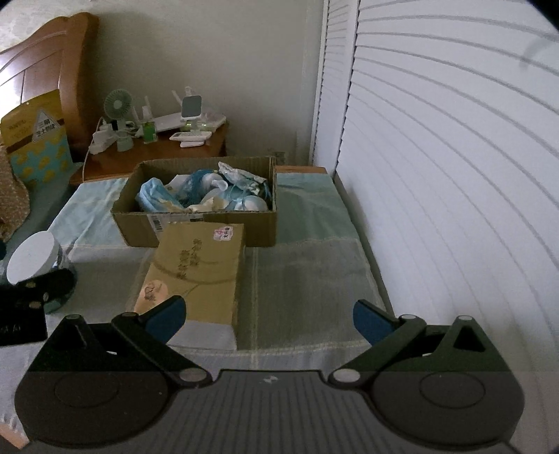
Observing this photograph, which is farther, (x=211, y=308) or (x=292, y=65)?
(x=292, y=65)

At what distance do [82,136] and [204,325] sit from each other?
90.0cm

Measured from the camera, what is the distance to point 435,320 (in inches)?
8.17

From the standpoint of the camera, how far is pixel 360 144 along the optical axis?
0.399 m

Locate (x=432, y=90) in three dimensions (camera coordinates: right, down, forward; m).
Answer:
(0.154, -0.147, 0.191)

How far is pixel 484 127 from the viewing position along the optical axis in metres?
0.135

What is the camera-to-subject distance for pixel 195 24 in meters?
0.646

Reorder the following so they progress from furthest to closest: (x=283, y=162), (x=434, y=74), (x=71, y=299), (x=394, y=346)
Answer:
(x=283, y=162) → (x=71, y=299) → (x=434, y=74) → (x=394, y=346)

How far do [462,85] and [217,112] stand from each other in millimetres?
907

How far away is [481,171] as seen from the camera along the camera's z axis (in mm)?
147

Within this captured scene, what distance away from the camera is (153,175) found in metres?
0.398

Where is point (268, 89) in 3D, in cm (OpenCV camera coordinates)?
(-2.5, -55.3, 84.8)

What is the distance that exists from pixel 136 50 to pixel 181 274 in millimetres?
953

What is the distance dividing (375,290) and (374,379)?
0.270 m

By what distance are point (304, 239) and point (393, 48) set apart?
0.962 feet

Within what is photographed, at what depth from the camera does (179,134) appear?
740 mm

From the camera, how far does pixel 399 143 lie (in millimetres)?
275

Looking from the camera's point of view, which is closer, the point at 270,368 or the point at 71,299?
the point at 270,368

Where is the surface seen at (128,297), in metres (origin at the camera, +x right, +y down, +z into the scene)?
(-0.182, 0.071, 0.281)

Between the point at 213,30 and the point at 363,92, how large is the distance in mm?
680

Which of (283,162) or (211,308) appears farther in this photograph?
(283,162)

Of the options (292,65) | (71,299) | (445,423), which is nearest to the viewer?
(445,423)

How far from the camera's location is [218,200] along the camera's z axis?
354 mm
